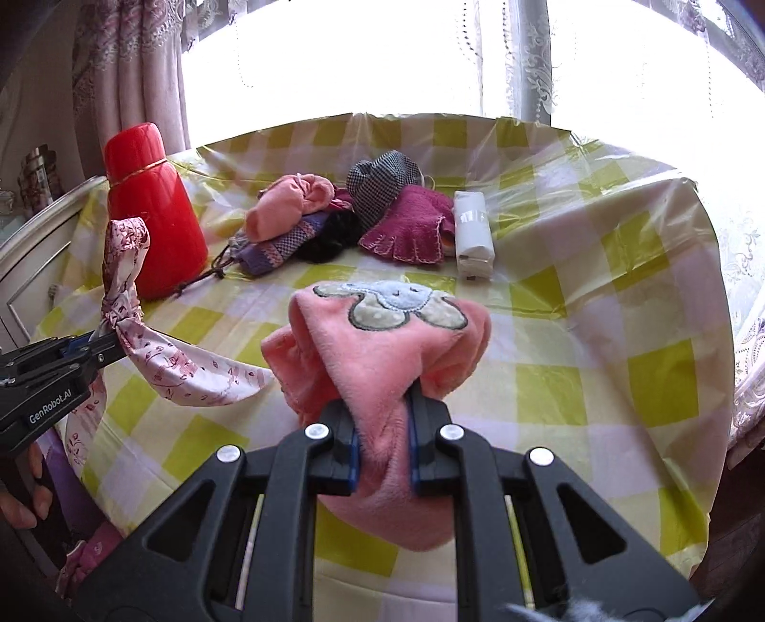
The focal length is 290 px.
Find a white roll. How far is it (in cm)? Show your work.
Pixel: (472, 234)
Edges: (454, 236), (491, 234)
Span in pixels = sqrt((491 - 454)^2 + (236 - 234)^2) = 37 px
Physical span ≈ 4.1 cm
Depth = focal length * physical span / span in pixels = 290 * 4.1 / 37 = 32.1 cm
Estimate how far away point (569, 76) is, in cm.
35.4
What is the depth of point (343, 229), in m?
0.36
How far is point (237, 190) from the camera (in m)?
0.50
